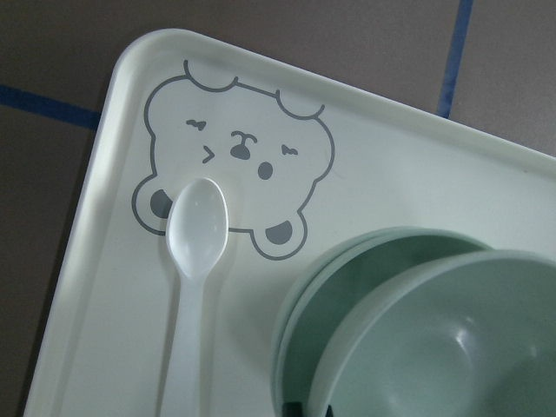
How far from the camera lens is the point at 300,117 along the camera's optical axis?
245 mm

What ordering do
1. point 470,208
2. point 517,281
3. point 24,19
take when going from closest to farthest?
point 517,281 < point 24,19 < point 470,208

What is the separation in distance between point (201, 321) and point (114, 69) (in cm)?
14.5

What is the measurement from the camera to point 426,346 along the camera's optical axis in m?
0.189

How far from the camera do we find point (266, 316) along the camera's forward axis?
24.0 cm

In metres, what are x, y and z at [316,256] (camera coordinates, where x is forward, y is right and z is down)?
(0.248, 0.023, 0.028)

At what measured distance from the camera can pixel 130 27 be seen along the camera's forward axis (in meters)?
0.220

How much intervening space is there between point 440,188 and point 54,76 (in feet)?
0.784

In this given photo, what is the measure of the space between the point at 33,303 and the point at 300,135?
0.173 meters

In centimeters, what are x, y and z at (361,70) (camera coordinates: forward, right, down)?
(25.5, 5.3, -8.9)

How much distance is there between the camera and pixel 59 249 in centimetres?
21.2

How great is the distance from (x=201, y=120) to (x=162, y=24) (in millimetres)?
56

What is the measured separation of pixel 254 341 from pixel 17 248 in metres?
0.137

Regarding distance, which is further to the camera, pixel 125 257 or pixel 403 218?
pixel 403 218

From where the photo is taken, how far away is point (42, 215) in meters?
0.210

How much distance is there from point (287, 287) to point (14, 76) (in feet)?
0.612

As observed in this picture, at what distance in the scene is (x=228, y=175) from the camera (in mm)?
235

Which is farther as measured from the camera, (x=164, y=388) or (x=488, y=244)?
(x=488, y=244)

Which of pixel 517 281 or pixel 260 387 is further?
pixel 260 387

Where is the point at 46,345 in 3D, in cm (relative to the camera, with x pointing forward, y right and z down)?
(20.9, -12.0, 7.0)

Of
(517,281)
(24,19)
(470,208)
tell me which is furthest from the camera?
(470,208)

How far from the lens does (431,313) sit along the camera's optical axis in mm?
185

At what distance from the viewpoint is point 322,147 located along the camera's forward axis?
0.249 metres
